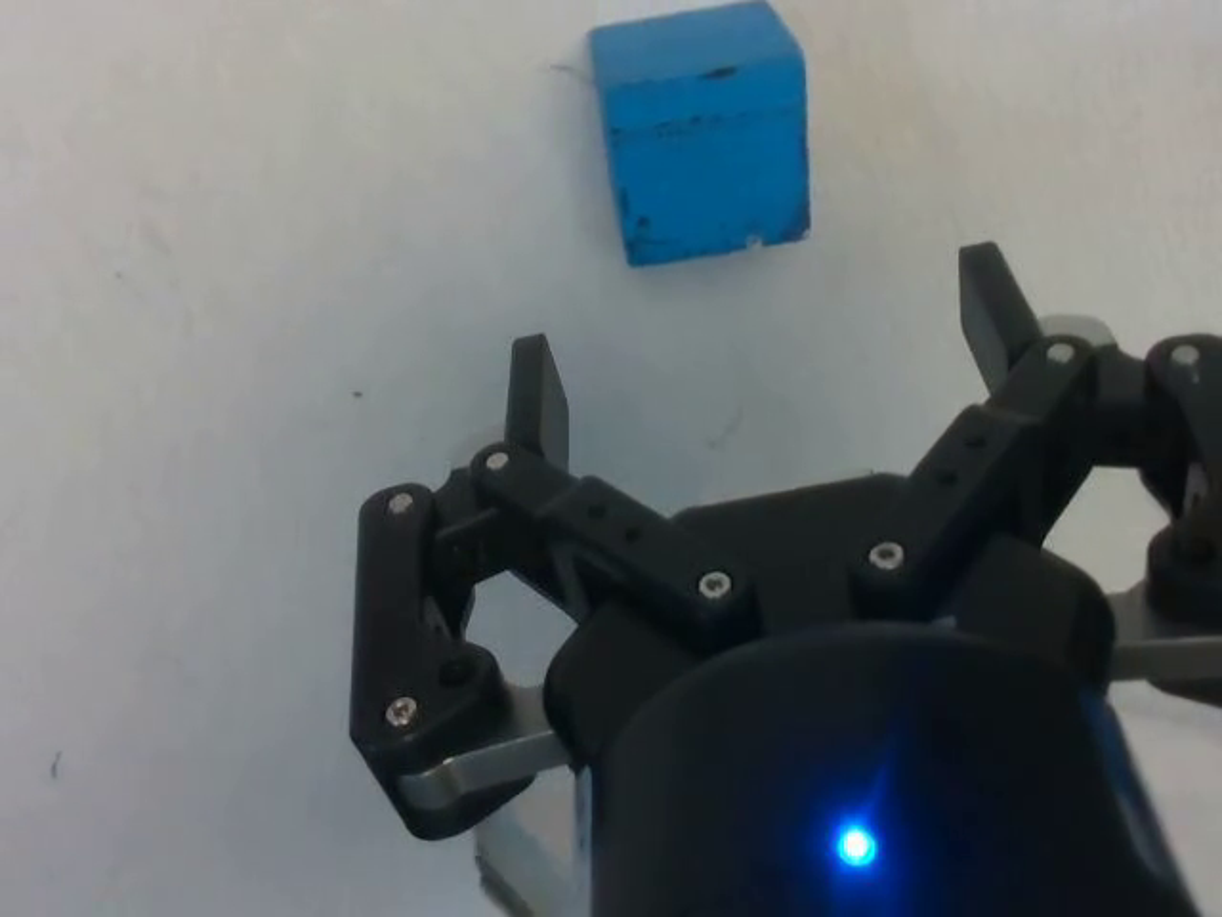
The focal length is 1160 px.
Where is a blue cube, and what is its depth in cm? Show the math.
Pixel: (701, 130)
Opposite edges: (608, 149), (806, 115)
Span in pixels = √((806 - 608)² + (149 - 115)²) = 201 px
Actual span ≈ 4.9 cm
Distance from the camera = focal length · actual span / span in pixels = 1160 · 4.9 / 201 = 28.3 cm
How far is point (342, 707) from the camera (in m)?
0.461
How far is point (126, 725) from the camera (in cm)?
45.7
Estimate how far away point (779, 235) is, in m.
0.306
